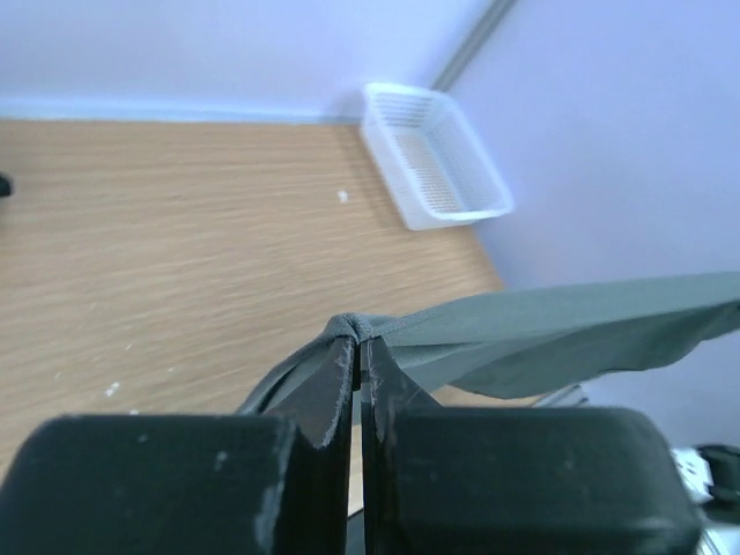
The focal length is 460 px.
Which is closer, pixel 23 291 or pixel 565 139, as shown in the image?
pixel 23 291

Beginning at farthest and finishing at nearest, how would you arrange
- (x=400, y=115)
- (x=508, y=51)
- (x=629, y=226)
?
(x=400, y=115)
(x=508, y=51)
(x=629, y=226)

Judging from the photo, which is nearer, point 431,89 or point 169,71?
point 169,71

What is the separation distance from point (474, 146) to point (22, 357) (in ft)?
2.978

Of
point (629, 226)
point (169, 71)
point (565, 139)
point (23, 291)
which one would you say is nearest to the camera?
point (23, 291)

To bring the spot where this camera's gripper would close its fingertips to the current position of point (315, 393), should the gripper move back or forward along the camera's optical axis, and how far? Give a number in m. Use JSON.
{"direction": "back", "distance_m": 0.060}

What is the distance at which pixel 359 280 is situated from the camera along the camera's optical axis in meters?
0.814

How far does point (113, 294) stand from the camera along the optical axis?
0.604 metres

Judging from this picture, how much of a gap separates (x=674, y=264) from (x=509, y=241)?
32.8 centimetres

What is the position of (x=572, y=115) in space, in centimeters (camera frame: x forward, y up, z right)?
(86.0, 31.5, 38.5)

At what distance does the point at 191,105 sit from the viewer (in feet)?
2.659

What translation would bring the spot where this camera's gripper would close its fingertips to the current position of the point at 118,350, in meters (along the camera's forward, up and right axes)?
(0.423, -0.072, -0.318)

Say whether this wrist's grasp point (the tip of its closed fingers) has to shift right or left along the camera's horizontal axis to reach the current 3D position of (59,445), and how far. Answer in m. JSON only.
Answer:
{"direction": "left", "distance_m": 0.019}

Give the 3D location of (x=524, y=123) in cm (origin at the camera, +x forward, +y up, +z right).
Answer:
(94.2, 32.7, 32.0)

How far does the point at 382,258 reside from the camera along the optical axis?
86.9cm

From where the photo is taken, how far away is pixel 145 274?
0.637 m

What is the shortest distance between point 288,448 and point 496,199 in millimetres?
1027

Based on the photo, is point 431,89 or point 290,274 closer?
point 290,274

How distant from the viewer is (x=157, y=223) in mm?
683

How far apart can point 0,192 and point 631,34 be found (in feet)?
3.186

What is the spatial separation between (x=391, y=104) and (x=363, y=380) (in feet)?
3.300

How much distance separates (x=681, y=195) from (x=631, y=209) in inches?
3.20

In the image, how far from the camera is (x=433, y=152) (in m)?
1.107

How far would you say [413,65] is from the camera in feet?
3.232

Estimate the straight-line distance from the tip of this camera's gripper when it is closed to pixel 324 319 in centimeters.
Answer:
59.9

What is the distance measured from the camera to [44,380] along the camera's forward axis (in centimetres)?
52.1

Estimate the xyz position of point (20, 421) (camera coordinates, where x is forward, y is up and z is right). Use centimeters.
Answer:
(49.3, -15.5, -38.5)
